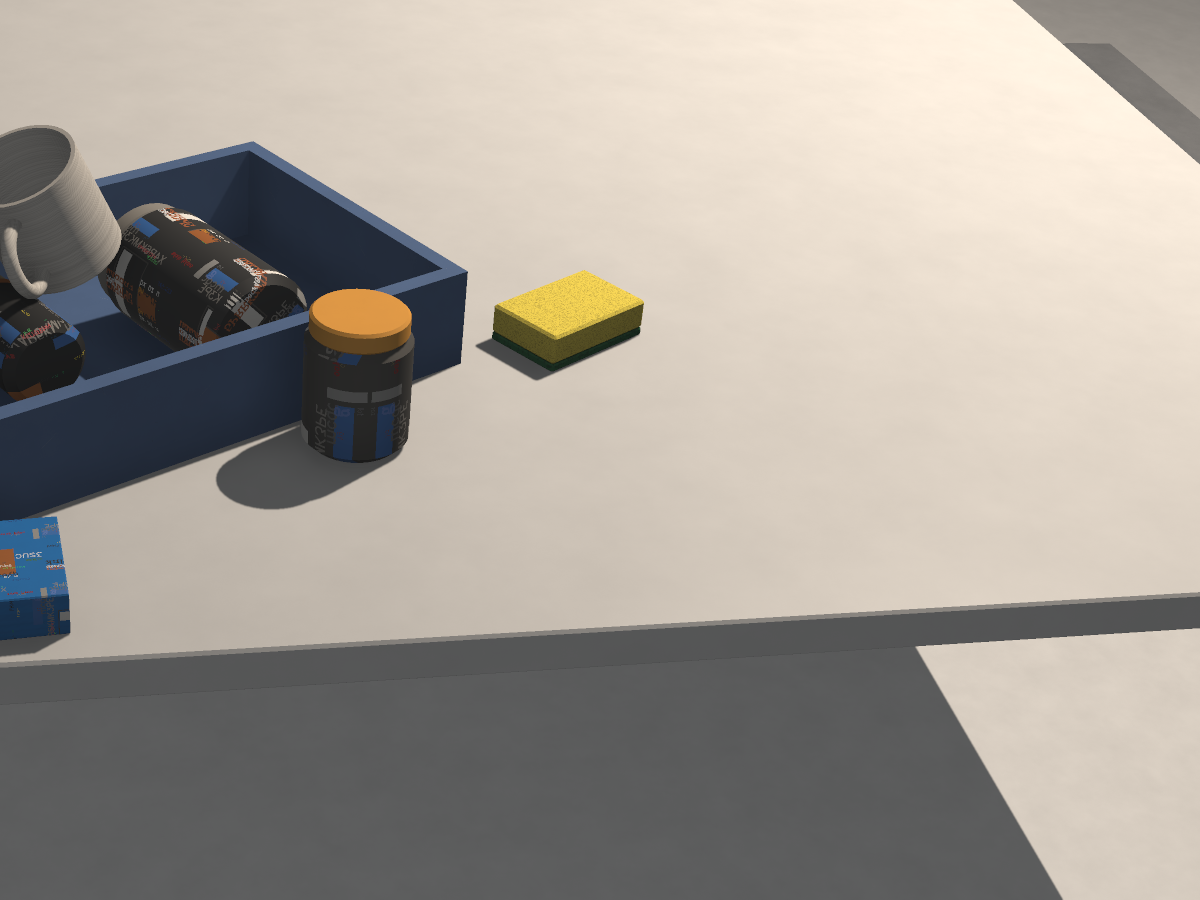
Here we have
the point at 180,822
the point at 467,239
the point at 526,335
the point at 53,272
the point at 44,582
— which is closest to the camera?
the point at 44,582

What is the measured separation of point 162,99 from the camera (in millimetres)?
1792

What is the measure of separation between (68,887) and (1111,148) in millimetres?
1270

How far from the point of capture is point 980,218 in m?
1.76

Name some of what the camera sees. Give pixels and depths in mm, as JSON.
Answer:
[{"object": "sponge", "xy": [567, 320], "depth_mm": 1453}]

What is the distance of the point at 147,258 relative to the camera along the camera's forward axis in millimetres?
1367

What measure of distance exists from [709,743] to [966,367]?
2.926 ft

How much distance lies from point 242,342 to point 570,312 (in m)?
0.28

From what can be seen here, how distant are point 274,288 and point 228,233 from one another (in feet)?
0.79

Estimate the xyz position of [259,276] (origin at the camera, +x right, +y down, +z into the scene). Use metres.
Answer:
(-0.229, -0.116, 1.334)

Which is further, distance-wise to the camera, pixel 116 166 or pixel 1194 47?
pixel 1194 47

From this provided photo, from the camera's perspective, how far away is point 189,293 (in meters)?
1.34

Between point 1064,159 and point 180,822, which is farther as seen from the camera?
point 180,822

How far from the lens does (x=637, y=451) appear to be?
136.4cm

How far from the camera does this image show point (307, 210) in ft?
4.93

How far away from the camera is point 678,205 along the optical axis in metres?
1.71

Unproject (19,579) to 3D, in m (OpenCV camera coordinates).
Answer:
(-0.328, 0.073, 1.123)

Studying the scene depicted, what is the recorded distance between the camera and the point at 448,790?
2.19m
